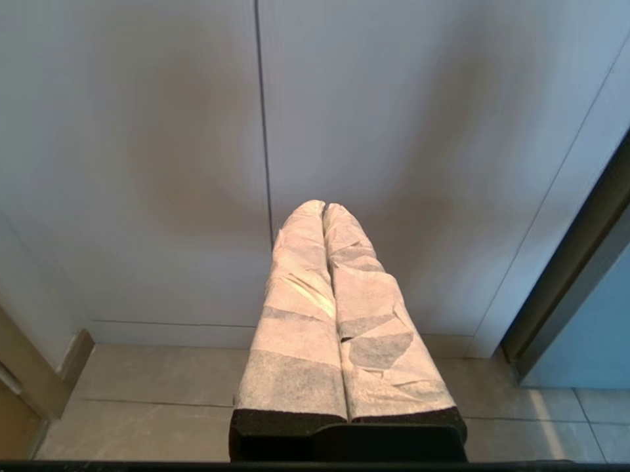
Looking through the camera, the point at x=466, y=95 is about 0.610 m away.
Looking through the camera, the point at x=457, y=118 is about 0.634 m away.
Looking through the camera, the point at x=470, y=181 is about 0.714 m away.
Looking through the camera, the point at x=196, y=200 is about 0.744 m away.
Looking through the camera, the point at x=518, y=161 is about 0.688 m away.
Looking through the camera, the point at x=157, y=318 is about 1.017 m away.
